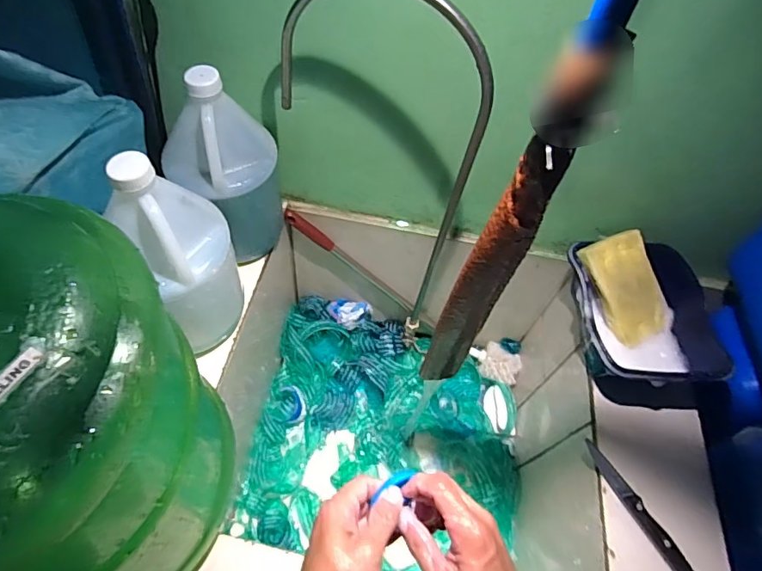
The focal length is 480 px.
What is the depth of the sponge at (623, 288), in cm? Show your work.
Edges: (603, 238), (645, 341)
Physical span ≈ 15.4 cm
Span in the image = √((645 − 603)² + (341 − 238)²) = 111 px
Depth = focal length × physical span ÷ span in the image = 480 × 15.4 ÷ 111 = 66.6 cm
